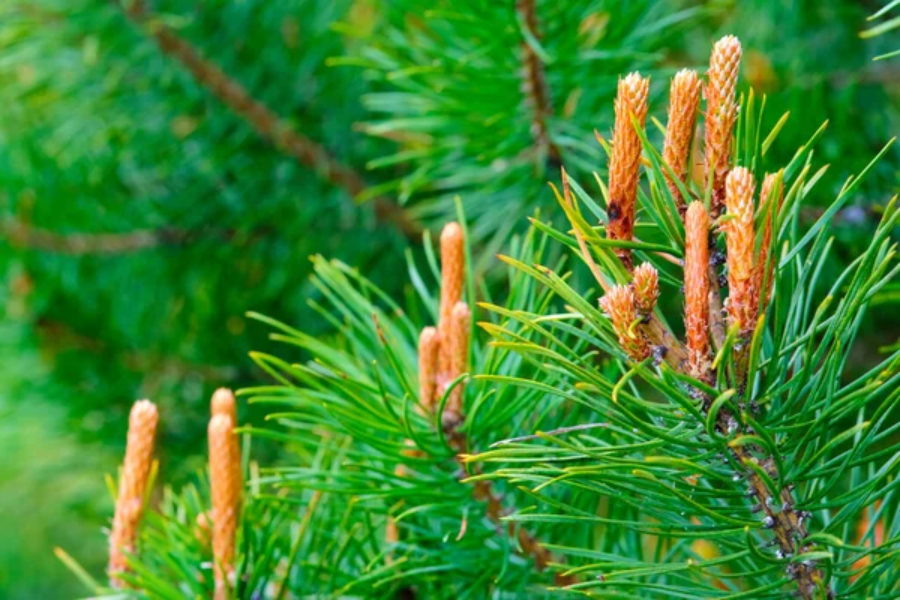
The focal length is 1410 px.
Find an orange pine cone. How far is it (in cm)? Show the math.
Position in the image: (626, 159)
Edges: (626, 266), (632, 74)
Apparent span = sqrt((632 - 626)**2 + (266 - 74)**2) = 192 px
Actual span ~ 4.1 cm
Distance = focal length * actual span / apparent span = 1410 * 4.1 / 192 = 30.1 cm
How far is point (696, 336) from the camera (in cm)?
30.2
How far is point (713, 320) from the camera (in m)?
0.309
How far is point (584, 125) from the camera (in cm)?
49.2
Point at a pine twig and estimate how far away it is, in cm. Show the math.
Position in the image: (450, 371)
Edges: (444, 227), (558, 584)
Apparent span = sqrt((558 - 444)**2 + (584 - 227)**2) = 375 px
Actual span ~ 9.9 cm
Distance = focal length * actual span / apparent span = 1410 * 9.9 / 375 = 37.2 cm
